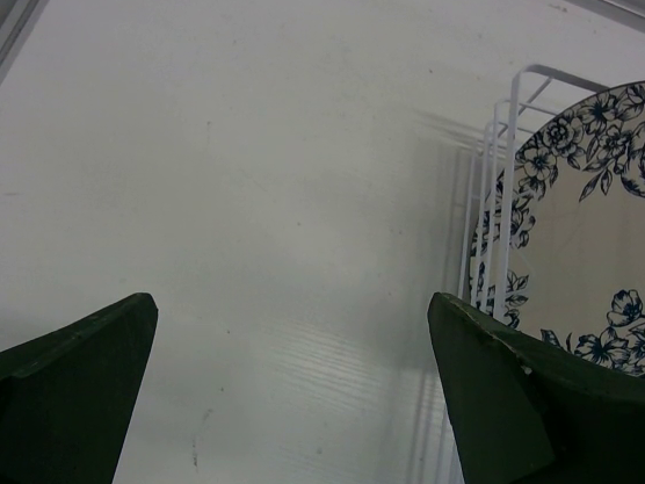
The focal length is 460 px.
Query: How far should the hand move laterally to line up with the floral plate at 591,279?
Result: 196 mm to the right or so.
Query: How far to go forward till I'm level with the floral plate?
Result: 95 mm.
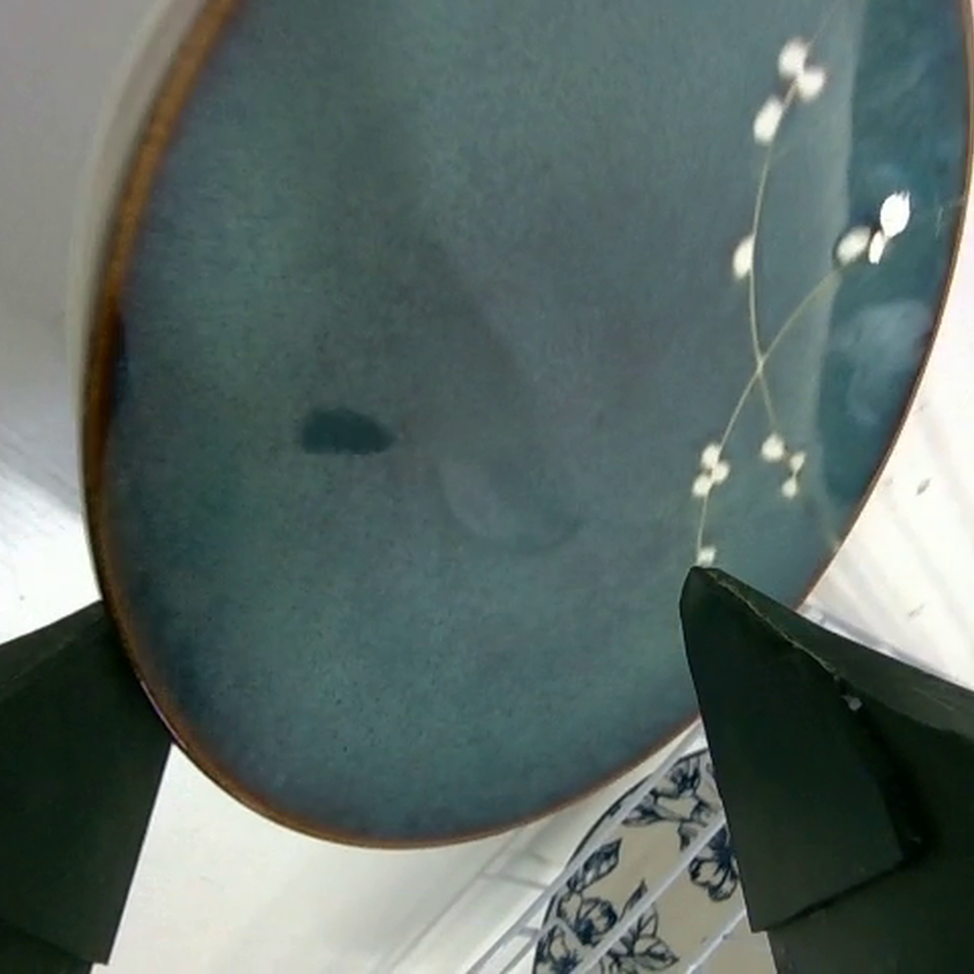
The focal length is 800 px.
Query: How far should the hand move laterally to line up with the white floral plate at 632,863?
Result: 70 mm to the right or so.
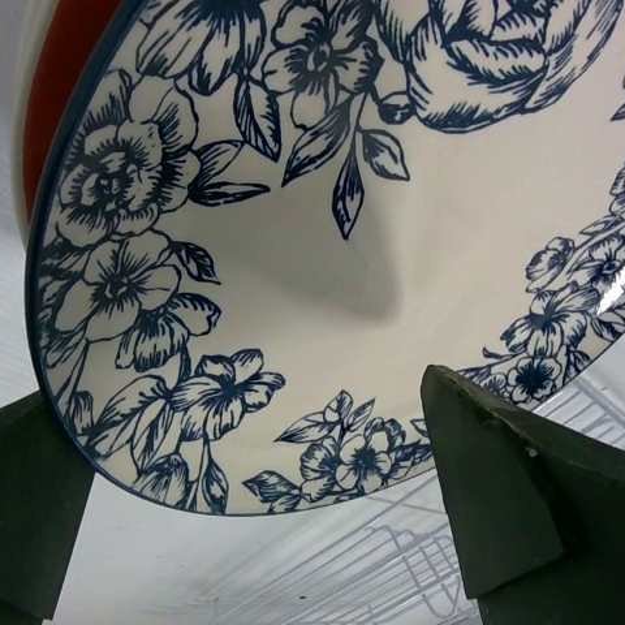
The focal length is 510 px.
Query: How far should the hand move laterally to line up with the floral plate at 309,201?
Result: 12 mm to the right or so.
